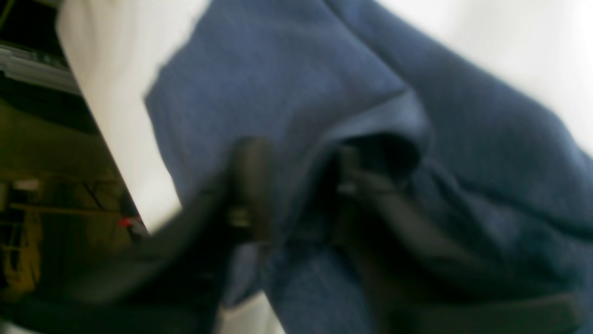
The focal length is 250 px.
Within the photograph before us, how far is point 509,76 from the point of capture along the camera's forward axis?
114mm

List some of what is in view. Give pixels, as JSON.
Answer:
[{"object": "T-shirt", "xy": [301, 83]}]
